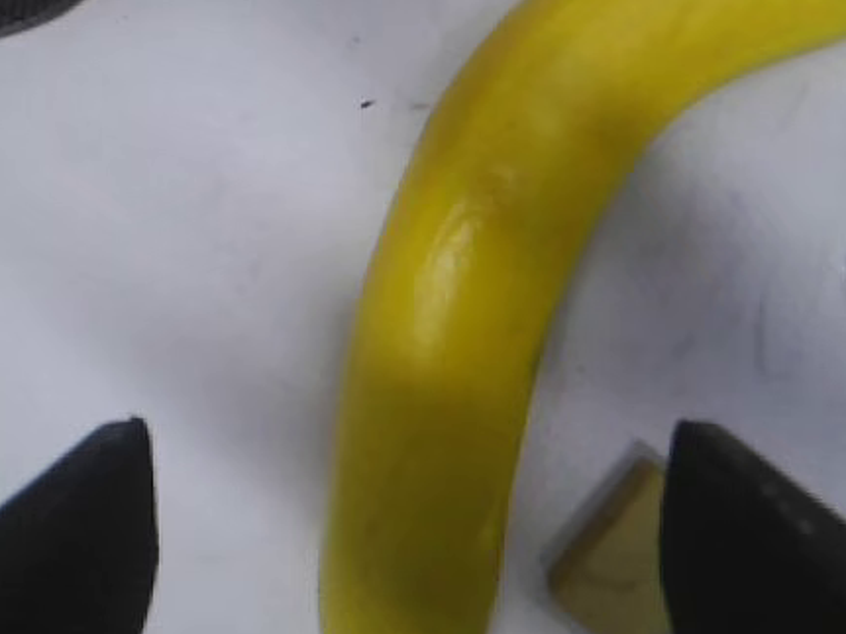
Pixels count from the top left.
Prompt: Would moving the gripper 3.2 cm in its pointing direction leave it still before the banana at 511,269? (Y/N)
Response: Y.

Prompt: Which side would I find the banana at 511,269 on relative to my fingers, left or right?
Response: Right for the banana at 511,269.

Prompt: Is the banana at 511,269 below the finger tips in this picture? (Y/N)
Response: N.

